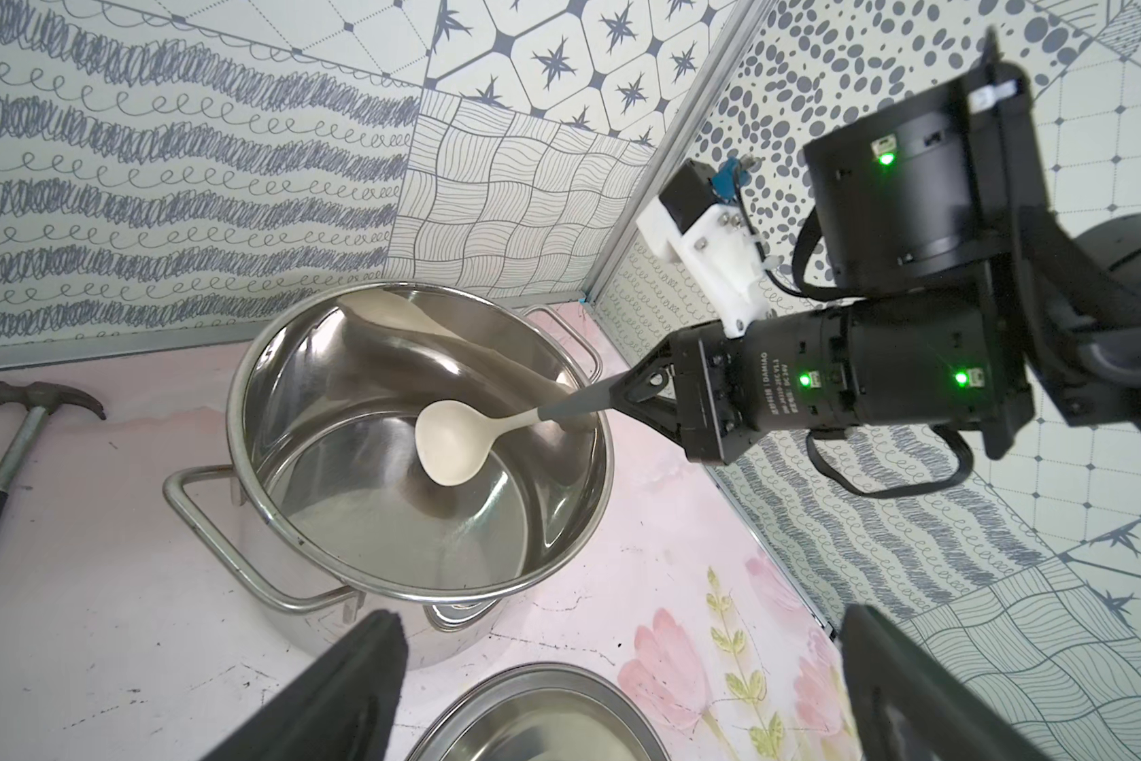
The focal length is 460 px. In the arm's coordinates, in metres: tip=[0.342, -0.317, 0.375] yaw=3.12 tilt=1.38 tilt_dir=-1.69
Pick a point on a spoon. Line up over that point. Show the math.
Spoon: pixel (455, 434)
Where the gripper would land: below the picture
Error right in the picture ≈ -0.042 m
Error up in the picture ≈ 0.271 m
Picture right, in the arm's axes = (cos(yaw), sin(yaw)) = (cos(3.12), sin(3.12)) = (-1.000, 0.022)
Picture up, in the arm's axes = (-sin(yaw), cos(yaw)) = (-0.022, -1.000)
Move = error right × picture right + error up × picture up = -0.042 × (-1.000, 0.022) + 0.271 × (-0.022, -1.000) = (0.036, -0.272) m
Target = tip + move = (0.342, -0.317) + (0.036, -0.272) = (0.378, -0.589) m
Length of the move = √(0.036² + (-0.272)²) = 0.274 m
Lined up before the move (within 0.02 m)? 0.274 ≥ 0.02, so no
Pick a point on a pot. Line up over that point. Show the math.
Pot: pixel (355, 536)
Where the gripper would land: below the picture
Error right in the picture ≈ -0.092 m
Error up in the picture ≈ 0.187 m
Picture right, in the arm's axes = (cos(yaw), sin(yaw)) = (cos(3.12), sin(3.12)) = (-1.000, 0.022)
Picture up, in the arm's axes = (-sin(yaw), cos(yaw)) = (-0.022, -1.000)
Move = error right × picture right + error up × picture up = -0.092 × (-1.000, 0.022) + 0.187 × (-0.022, -1.000) = (0.088, -0.189) m
Target = tip + move = (0.342, -0.317) + (0.088, -0.189) = (0.430, -0.506) m
Length of the move = √(0.088² + (-0.189)²) = 0.208 m
Lined up before the move (within 0.02 m)? 0.208 ≥ 0.02, so no
